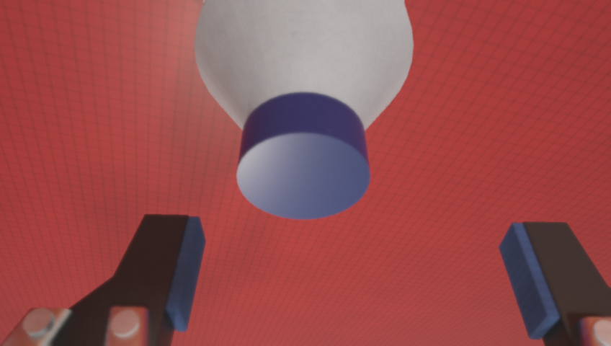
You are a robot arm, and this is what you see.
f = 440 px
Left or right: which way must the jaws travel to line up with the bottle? Left!
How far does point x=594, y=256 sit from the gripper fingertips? Around 41.3 cm to point x=594, y=256.
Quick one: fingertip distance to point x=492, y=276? roughly 39.8 cm
